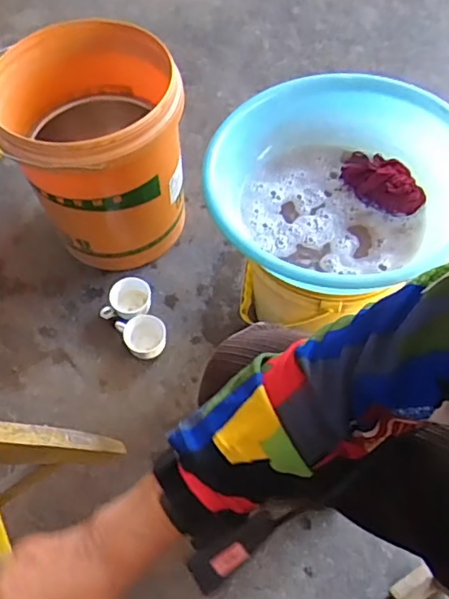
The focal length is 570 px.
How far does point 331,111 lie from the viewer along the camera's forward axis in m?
0.846

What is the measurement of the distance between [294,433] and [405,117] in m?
0.615

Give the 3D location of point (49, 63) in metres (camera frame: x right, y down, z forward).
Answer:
(-0.299, -0.402, 0.967)

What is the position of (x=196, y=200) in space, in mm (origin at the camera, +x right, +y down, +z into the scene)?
(-59, -204, 1176)

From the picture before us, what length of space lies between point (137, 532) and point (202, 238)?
785 millimetres

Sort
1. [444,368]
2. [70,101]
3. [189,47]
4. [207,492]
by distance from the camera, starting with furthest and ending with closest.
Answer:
[189,47]
[70,101]
[207,492]
[444,368]

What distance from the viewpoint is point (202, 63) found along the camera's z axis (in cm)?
141.6

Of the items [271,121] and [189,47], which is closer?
[271,121]

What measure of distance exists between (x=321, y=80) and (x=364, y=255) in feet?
0.846

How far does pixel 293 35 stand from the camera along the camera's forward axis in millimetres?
1426

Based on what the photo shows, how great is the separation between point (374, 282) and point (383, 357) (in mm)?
319

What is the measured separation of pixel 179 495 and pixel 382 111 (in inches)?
26.05

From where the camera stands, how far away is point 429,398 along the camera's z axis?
1.078 ft

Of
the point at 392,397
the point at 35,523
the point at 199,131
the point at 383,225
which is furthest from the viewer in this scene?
the point at 199,131

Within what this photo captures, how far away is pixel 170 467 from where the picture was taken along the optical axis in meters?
0.402

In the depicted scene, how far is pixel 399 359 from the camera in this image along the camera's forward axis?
33.5cm

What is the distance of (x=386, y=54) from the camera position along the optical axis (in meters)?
1.389

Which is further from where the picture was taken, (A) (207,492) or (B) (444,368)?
(A) (207,492)

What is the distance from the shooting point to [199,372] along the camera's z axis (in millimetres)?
990

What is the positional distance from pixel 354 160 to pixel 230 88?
618 mm

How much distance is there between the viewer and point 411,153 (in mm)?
882

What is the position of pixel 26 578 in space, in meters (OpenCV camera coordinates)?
(-0.139, 0.195, 0.397)
